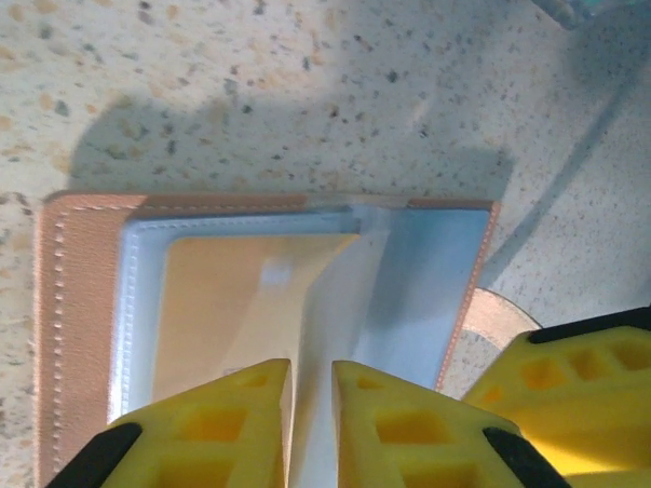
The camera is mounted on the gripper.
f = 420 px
To touch the brown wallet, the robot must shift its gripper four centimetres to the left, four centimetres up and zero centimetres back.
